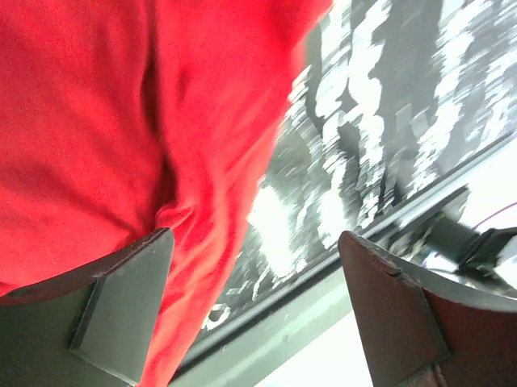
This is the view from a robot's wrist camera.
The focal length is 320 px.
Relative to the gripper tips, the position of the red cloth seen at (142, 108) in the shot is higher.
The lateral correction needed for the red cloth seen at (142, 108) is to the left.
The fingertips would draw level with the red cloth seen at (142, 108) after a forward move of 2.8 in.
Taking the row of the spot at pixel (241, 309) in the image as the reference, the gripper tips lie above it.
